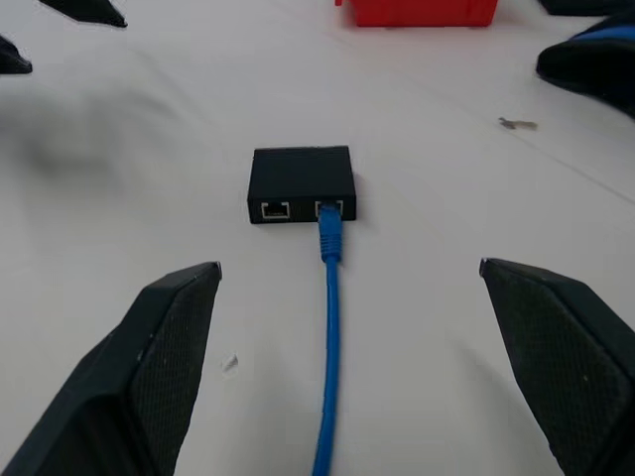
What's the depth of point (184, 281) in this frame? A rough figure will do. 81 millimetres or so.
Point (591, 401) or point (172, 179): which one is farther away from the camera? My answer is point (172, 179).
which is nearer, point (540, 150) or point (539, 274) Point (539, 274) is the nearer one.
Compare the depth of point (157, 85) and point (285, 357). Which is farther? That's point (157, 85).
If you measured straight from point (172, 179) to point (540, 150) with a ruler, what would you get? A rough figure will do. Looks like 231 millimetres.
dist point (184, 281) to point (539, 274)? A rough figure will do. The distance is about 74 millimetres.
